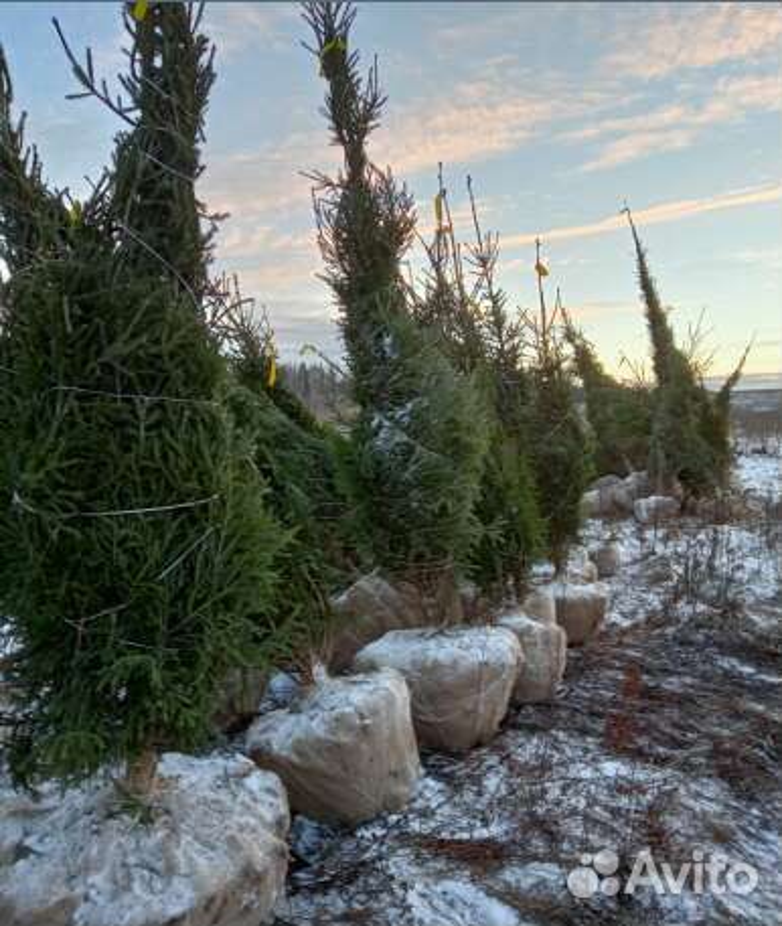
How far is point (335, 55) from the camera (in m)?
4.994
